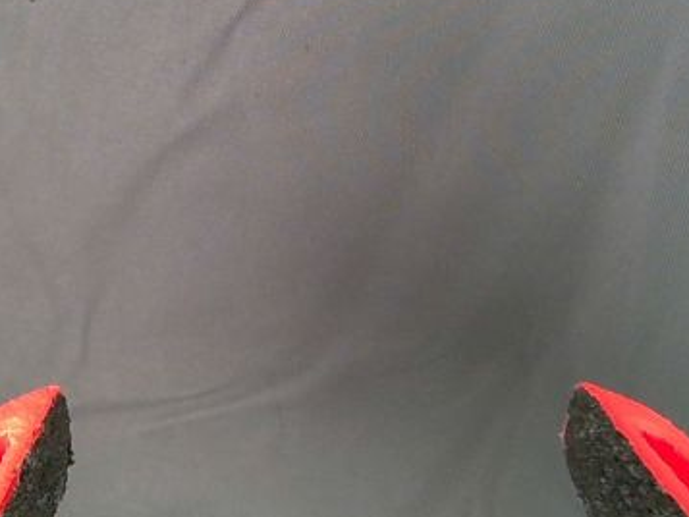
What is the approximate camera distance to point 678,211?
0.258 meters

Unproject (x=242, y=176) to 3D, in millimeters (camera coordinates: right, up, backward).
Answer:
(-33, 27, -240)

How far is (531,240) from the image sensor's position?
25.7 centimetres

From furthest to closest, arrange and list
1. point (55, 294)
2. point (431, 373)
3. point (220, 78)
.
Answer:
1. point (431, 373)
2. point (55, 294)
3. point (220, 78)

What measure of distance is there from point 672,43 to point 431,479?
0.563ft

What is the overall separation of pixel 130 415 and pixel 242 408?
4.2 cm

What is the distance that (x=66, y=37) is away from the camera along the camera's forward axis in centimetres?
21.9

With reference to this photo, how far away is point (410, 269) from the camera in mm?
257

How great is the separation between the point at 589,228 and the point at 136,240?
0.495 ft

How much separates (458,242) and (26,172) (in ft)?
0.475

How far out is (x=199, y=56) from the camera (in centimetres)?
22.5

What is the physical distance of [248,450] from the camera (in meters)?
0.279

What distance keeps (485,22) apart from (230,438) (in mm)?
169

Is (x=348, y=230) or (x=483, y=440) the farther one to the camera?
(x=483, y=440)

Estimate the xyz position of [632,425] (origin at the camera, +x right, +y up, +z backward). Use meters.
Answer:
(0.033, -0.020, -0.093)

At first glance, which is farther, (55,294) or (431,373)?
(431,373)

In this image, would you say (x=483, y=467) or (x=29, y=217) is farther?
(x=483, y=467)

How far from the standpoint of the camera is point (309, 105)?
0.234m

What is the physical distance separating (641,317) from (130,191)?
0.180m

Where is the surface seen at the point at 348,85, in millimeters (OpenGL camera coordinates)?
(1, 54, -233)

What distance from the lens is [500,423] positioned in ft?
0.929

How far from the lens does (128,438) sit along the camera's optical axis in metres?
0.273

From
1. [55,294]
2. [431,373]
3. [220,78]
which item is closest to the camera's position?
[220,78]
